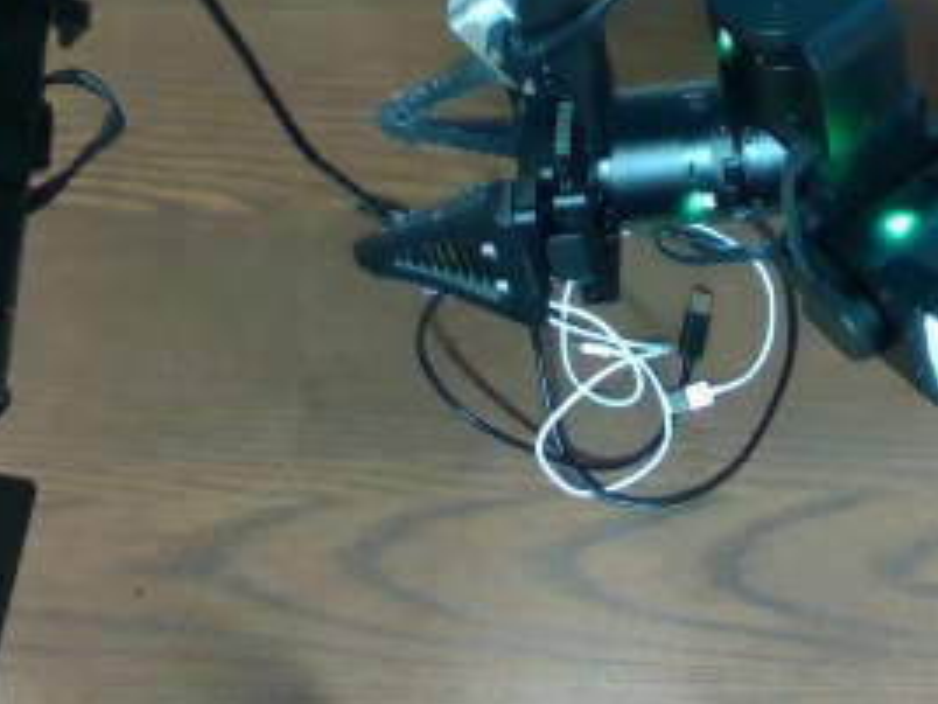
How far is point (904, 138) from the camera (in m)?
0.590
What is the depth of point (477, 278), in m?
0.637
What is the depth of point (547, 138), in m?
0.611
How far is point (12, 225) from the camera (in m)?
0.366
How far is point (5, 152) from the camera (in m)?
0.363
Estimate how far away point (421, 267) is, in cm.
63.5
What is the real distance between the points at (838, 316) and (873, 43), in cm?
10.1
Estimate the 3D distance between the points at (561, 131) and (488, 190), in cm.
3.7
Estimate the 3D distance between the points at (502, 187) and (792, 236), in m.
0.110
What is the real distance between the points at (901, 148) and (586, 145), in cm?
11.8
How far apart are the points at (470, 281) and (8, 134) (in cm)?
28.5
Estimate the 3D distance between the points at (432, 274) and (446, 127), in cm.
8.3
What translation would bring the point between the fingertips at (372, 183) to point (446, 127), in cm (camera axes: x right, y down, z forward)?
2.8, -2.6, 2.6
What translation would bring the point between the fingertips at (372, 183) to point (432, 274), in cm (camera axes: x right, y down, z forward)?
2.7, 3.8, -2.6
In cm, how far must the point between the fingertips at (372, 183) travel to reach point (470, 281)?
6.5
